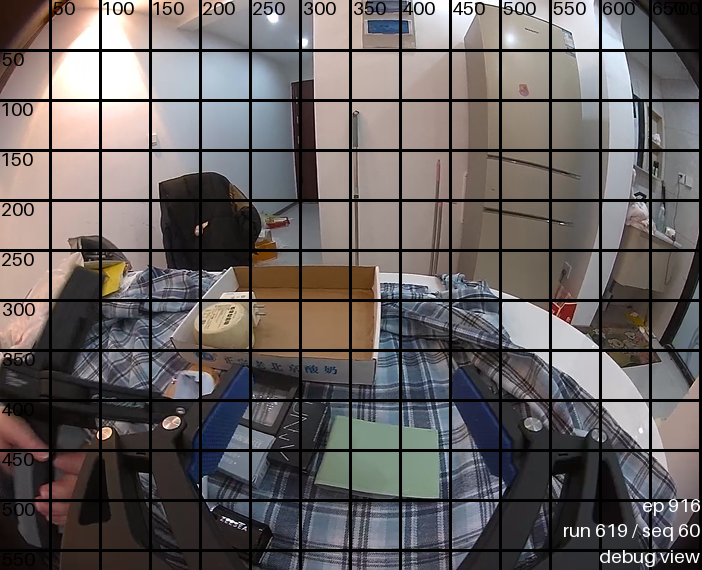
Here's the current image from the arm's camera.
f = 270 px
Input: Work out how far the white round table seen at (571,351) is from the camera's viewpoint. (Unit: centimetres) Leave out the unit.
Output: 28.2
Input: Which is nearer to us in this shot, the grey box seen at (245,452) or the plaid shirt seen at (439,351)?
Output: grey box
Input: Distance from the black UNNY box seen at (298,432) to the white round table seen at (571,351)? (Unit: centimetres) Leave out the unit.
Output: 36.9
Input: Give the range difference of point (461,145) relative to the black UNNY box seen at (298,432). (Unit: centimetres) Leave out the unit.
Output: 113.7
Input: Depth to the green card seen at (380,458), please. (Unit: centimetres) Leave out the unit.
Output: 18.7
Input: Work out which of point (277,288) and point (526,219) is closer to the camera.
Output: point (277,288)
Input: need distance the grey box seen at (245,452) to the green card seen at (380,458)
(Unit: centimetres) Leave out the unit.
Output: 10.8
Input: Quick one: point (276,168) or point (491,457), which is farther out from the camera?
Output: point (276,168)
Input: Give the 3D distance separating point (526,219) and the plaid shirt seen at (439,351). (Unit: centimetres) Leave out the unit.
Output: 111.7
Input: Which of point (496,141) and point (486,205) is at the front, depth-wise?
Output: point (496,141)
